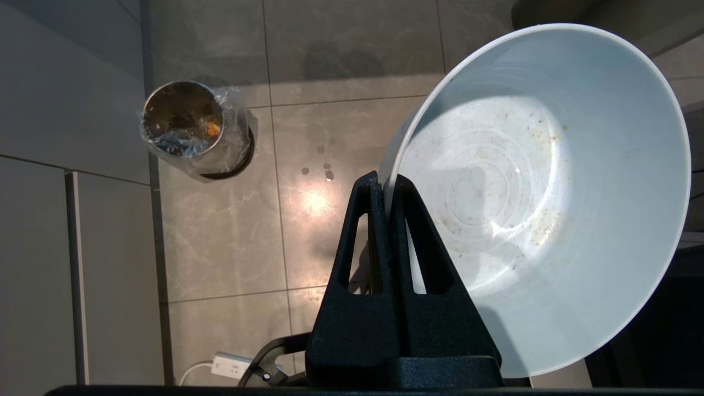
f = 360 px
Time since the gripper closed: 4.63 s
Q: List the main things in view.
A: A white bowl held by a black gripper, a bin lined with a clear plastic bag, a white power strip with a cable, a tiled floor and grey cabinet fronts are in view.
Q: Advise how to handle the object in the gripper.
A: Keep a firm grip on its rim and move it slowly so it doesn't slip or swing into anything.
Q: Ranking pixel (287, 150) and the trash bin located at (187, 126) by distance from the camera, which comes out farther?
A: pixel (287, 150)
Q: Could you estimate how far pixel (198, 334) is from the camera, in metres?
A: ~1.109 m
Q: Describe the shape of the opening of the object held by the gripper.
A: The opening is round, appearing as an oval from this angle.
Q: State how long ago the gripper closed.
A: 4.63 s ago
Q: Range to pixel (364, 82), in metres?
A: ~1.188 m
